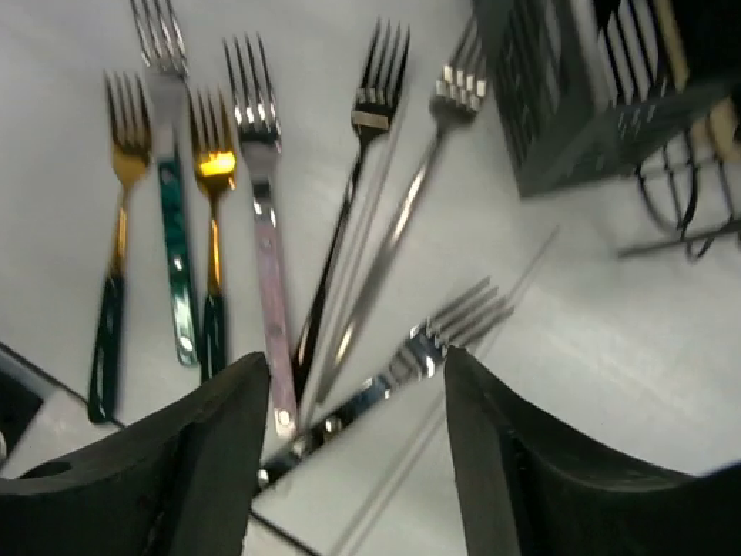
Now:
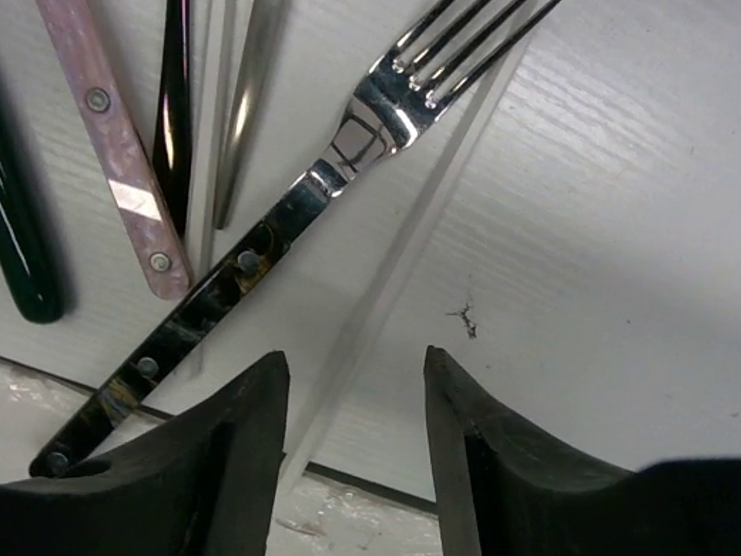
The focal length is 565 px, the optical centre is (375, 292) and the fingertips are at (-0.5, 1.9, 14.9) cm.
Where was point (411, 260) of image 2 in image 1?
[427, 440]
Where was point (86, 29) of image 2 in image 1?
[278, 297]
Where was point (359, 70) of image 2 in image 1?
[409, 328]
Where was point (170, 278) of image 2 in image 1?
[287, 426]
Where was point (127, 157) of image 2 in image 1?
[281, 359]
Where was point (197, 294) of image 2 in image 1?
[300, 438]
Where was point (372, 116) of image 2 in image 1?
[412, 357]
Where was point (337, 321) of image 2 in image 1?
[381, 465]
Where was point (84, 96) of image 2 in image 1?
[269, 328]
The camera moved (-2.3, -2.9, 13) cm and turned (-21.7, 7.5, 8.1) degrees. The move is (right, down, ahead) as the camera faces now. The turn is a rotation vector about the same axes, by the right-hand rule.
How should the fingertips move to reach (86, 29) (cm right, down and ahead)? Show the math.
Same point in image 1: (278, 297)
Lens distortion: small
Corrected for the turn = (278, 297) rotated by (21.7, -7.5, -8.1) degrees = (175, 91)
Shift in x = 175 - 86 = 89 px
Pixels from centre = 175 - 375 = -200 px
Depth = (focal length * move right - pixels from centre * move ahead) / shift = (565 * (-2.3) - (-200) * 13) / 89 = (-1299.5 - (-2600)) / 89 = 1300.5 / 89 = 14.6 cm
Right of the camera ≈ -7.6 cm
Down from the camera ≈ -6.9 cm
Offset = (right, down, depth) - fingertips = (-7.6, -6.9, 14.6) - (-0.5, 1.9, 14.9) = (-7.1, -8.8, -0.3) cm
Would closing now pinch that exact spot? no
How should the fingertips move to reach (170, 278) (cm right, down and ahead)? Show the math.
Same point in image 1: (287, 426)
Lens distortion: small
Corrected for the turn = (287, 426) rotated by (21.7, -7.5, -8.1) degrees = (216, 227)
Shift in y = 227 - 278 = -51 px
Pixels from centre = 227 - 292 = -65 px
Depth = (focal length * move down - pixels from centre * move ahead) / shift = (565 * (-2.9) - (-65) * 13) / (-51) = (-1638.5 - (-845)) / (-51) = -793.5 / (-51) = 15.6 cm
Right of the camera = (x - centre x) * depth / focal length = (170 - 375) * 15.6 / 565 = -5.7 cm
Down from the camera = (y - centre y) * depth / focal length = (278 - 292) * 15.6 / 565 = -0.4 cm
Offset = (right, down, depth) - fingertips = (-5.7, -0.4, 15.6) - (-0.5, 1.9, 14.9) = (-5.2, -2.3, 0.7) cm
Would closing now pinch that exact spot? no
